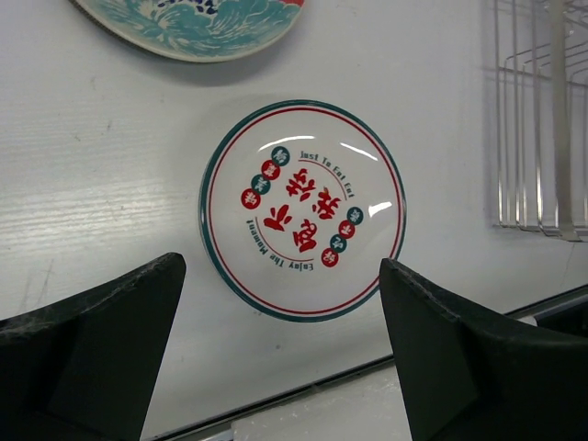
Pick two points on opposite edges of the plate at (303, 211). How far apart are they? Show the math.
True size ≈ 19.7 cm
Edge pixels: (247, 302), (357, 118)
Size in pixels = √((357 − 247)² + (302 − 118)²) = 214 px
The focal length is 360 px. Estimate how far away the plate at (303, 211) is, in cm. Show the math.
Depth = focal length × true size / size in pixels = 360 × 19.7 / 214 = 33.1 cm
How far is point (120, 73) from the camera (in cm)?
30.5
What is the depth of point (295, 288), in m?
0.335
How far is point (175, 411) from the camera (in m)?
0.312
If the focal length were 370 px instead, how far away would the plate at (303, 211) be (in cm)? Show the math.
Depth = focal length × true size / size in pixels = 370 × 19.7 / 214 = 34.1 cm
